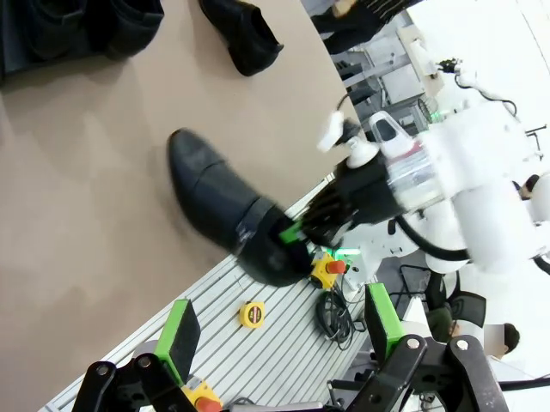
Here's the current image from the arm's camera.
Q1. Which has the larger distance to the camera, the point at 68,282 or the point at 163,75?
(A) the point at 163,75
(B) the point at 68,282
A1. (A) the point at 163,75

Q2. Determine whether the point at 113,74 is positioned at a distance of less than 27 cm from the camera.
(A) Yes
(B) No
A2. (B) No

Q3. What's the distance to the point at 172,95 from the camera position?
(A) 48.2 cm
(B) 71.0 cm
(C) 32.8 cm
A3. (A) 48.2 cm

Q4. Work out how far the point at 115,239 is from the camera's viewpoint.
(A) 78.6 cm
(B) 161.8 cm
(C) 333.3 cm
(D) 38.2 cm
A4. (D) 38.2 cm

